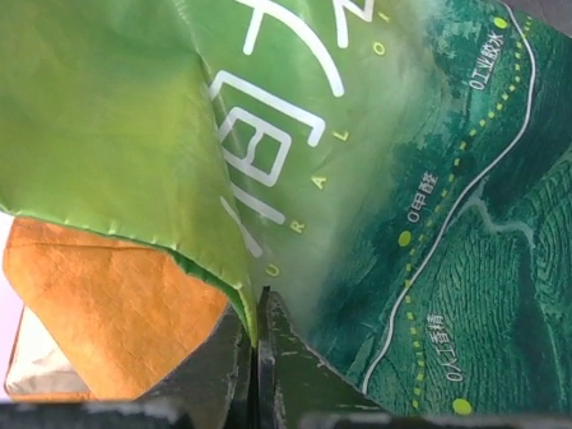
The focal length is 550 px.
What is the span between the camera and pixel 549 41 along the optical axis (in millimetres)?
180

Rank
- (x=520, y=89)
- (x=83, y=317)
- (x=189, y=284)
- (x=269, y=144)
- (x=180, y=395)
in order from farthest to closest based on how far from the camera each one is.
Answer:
1. (x=189, y=284)
2. (x=83, y=317)
3. (x=520, y=89)
4. (x=269, y=144)
5. (x=180, y=395)

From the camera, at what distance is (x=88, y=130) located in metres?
0.11

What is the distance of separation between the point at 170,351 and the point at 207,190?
0.600 feet

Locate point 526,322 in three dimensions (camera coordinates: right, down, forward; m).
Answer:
(0.077, 0.035, 0.179)

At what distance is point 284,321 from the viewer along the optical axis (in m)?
0.12

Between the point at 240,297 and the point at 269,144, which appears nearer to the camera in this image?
the point at 240,297

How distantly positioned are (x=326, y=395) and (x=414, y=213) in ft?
0.32

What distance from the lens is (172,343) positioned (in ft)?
0.95

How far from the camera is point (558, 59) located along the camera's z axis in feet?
0.59

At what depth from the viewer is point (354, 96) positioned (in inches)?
6.15

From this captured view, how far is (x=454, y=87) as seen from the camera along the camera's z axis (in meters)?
0.17

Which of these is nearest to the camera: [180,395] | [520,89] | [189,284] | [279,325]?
[180,395]

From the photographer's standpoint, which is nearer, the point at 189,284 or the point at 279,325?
the point at 279,325

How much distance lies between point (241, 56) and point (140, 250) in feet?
0.65

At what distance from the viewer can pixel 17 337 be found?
1.401 ft

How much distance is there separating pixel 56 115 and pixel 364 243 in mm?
91

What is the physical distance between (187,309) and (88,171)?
206mm

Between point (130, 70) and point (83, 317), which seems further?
point (83, 317)

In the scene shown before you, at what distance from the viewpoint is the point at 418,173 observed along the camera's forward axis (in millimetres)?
166

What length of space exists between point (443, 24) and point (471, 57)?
0.01 metres

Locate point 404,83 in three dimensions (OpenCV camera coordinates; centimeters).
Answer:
(3.4, -3.8, 16.2)

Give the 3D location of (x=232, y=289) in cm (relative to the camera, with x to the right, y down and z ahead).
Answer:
(-1.2, 1.7, 12.2)
